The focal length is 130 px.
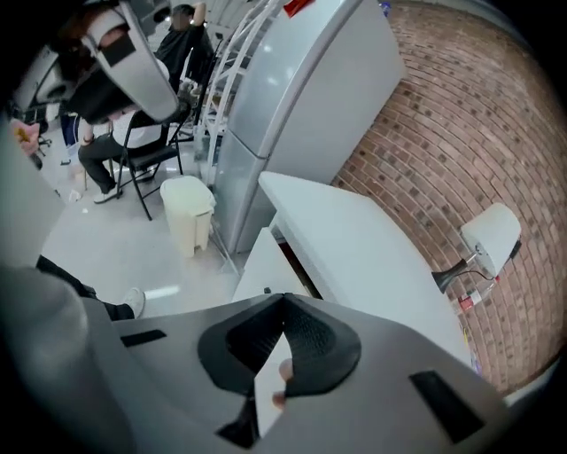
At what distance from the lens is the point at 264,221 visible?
0.749 meters

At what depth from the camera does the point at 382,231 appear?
0.977 ft

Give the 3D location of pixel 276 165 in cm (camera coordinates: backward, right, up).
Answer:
(-49.3, -2.7, 24.2)

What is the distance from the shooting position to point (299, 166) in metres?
0.556

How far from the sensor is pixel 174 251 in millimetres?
730

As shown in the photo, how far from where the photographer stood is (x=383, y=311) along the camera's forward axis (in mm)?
116

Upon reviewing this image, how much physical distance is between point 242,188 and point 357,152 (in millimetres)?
690

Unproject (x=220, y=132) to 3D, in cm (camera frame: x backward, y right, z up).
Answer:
(-73.4, -42.4, 63.3)

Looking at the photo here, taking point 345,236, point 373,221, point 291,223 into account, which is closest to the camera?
point 291,223

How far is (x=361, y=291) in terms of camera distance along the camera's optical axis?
12.3 centimetres

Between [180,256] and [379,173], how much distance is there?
1285mm

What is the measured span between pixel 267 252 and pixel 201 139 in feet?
4.771

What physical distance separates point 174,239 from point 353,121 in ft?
4.079

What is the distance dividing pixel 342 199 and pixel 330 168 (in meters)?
0.473

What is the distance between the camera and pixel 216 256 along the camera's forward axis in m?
0.842

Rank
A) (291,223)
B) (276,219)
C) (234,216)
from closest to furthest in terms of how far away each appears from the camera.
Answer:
(291,223) → (276,219) → (234,216)

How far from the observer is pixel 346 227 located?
0.211 m

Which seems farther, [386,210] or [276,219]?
[386,210]

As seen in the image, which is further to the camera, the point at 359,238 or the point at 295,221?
the point at 359,238

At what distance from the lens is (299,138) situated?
1.450ft

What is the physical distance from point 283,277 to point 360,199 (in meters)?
0.360

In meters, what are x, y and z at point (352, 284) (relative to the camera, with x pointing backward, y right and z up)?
(-0.125, 0.072, -0.060)

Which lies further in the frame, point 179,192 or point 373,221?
point 179,192
